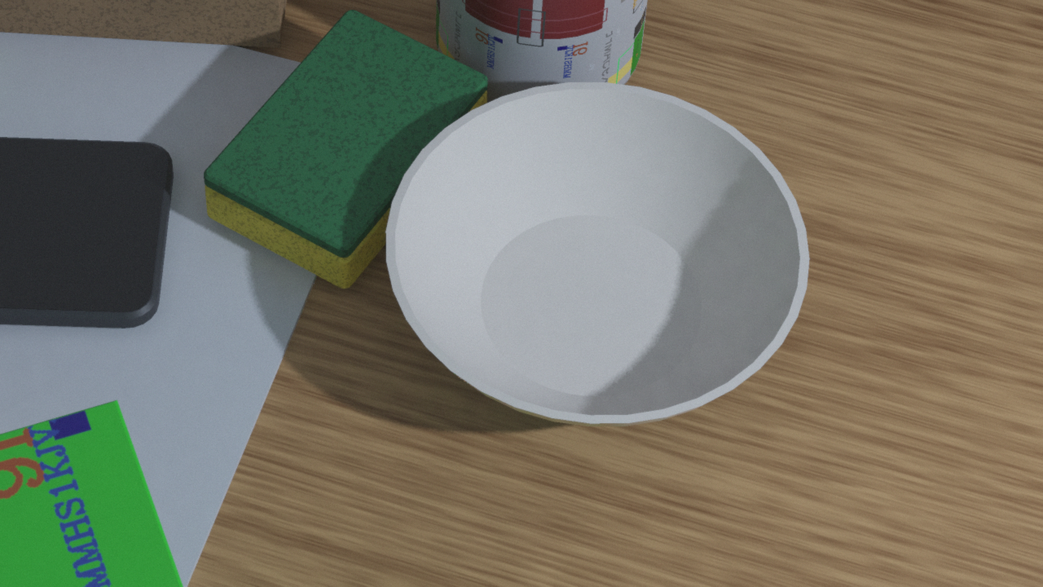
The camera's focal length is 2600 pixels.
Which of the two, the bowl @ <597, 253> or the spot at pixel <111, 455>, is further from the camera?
bowl @ <597, 253>
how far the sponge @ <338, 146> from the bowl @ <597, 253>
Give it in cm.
9.4
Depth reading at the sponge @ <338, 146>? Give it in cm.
87.1
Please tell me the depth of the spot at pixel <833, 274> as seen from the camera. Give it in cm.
88.1
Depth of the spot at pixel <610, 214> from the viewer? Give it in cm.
88.6
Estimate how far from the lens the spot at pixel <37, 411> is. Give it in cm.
83.4
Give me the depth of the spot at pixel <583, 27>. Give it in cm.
87.6
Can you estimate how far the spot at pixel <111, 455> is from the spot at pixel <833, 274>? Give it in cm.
33.7
